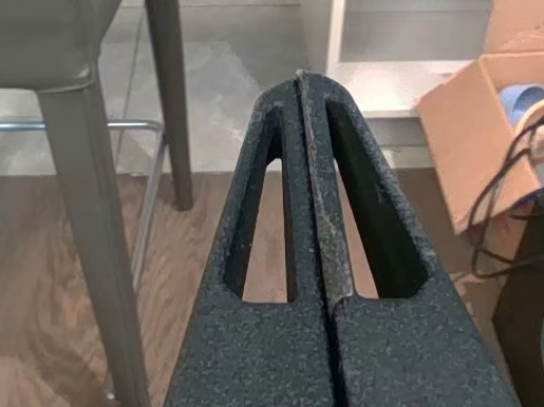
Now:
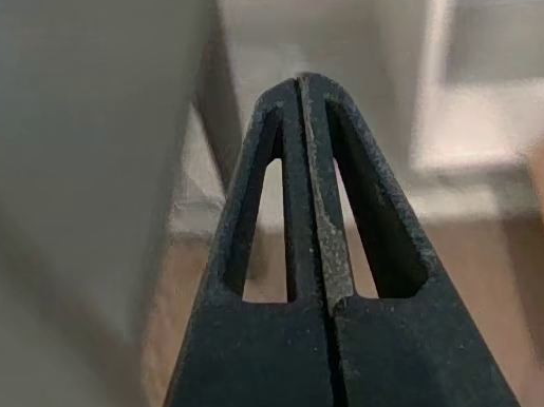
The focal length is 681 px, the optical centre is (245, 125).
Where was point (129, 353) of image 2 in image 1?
[95, 13]
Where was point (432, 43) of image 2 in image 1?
out of view
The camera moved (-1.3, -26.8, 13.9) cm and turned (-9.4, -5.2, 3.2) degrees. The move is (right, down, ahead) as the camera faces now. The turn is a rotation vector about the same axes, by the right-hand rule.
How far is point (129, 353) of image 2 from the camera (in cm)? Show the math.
Same point in image 1: (95, 13)
Lens distortion: small
Without the rotation = (95, 13) rotated by (9.4, 5.2, -3.2) degrees = (145, -96)
Disparity in y = -96 − 353 = -449 px
Pixels from centre = -96 − 125 = -221 px
Depth = (focal length × move down − pixels from centre × move ahead) ÷ disparity = (681 × (-26.8) − (-221) × 13.9) ÷ (-449) = (-18250.8 − (-3071.9)) ÷ (-449) = -15178.9 ÷ (-449) = 33.8 cm
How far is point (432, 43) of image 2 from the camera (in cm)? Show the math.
Same point in image 1: out of view, so can't triangulate
Depth by eye ≈ 79.0 cm
